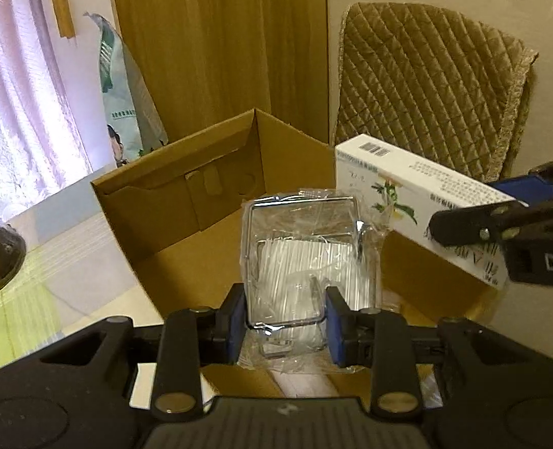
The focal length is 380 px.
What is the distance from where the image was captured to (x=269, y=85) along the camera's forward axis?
79.5 cm

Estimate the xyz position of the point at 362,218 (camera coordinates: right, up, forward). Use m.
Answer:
(0.041, 0.003, 0.177)

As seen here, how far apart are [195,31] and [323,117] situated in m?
0.464

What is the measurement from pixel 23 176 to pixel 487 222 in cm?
151.2

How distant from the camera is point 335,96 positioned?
92.7 centimetres

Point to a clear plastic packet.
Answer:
[303, 253]

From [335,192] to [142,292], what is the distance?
30.4cm

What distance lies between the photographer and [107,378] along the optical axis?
0.071m

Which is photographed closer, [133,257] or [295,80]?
[133,257]

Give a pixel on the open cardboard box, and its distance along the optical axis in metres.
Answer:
(174, 187), 0.416 metres

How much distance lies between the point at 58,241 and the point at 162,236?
0.179 meters

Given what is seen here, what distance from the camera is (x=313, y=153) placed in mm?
381

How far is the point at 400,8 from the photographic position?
24.38 inches

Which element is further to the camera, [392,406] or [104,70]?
[104,70]

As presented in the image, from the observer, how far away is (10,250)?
0.436 metres

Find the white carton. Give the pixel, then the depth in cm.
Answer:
(403, 187), 19.8 cm

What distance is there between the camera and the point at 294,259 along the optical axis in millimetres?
165

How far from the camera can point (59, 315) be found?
385 millimetres

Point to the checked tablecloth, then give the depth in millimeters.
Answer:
[56,272], 435 millimeters

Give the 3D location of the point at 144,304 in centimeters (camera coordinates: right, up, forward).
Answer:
(-14.5, -8.9, 39.6)

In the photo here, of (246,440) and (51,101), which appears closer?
(246,440)
